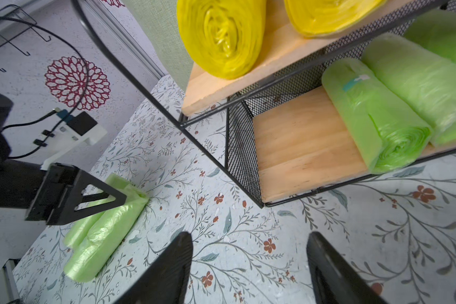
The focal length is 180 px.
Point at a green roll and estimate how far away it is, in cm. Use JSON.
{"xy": [390, 133], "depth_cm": 15.2}
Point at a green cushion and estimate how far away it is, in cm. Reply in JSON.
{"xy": [149, 0], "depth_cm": 28.8}
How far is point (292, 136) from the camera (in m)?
0.26
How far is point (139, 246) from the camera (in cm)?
30.5
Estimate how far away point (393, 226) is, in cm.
17.0
